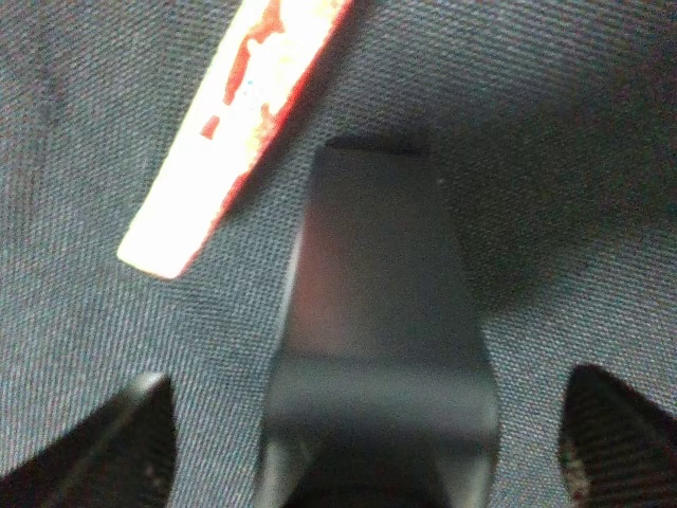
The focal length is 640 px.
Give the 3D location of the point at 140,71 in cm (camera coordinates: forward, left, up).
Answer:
(16.4, 5.2, 4.7)

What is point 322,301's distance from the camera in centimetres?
10.4

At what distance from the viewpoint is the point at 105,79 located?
16.6 centimetres

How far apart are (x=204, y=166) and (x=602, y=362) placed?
5.52 inches

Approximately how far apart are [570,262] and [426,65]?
0.073 meters

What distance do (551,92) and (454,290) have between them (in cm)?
7.9

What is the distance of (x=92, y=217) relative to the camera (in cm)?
18.7

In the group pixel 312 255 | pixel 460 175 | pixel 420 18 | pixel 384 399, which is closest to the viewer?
pixel 384 399

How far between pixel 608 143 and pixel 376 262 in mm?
90

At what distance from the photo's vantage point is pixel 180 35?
0.523 ft

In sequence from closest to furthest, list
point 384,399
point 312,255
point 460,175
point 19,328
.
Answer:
point 384,399 → point 312,255 → point 460,175 → point 19,328

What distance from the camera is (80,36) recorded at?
6.33 inches

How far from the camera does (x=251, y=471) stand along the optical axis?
0.239 metres

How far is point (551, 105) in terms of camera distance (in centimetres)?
16.6

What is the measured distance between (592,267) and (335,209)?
0.094m

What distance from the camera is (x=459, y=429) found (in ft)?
0.292

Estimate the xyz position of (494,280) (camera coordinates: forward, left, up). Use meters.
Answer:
(0.193, -0.045, -0.007)

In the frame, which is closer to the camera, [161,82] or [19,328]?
[161,82]

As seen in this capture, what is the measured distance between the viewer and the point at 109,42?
0.161 meters

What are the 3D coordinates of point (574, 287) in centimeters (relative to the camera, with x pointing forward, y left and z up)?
(19.3, -6.9, -0.9)

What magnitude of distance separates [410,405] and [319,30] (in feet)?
0.262

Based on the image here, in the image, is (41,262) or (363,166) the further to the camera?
(41,262)

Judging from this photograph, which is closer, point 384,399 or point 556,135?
point 384,399
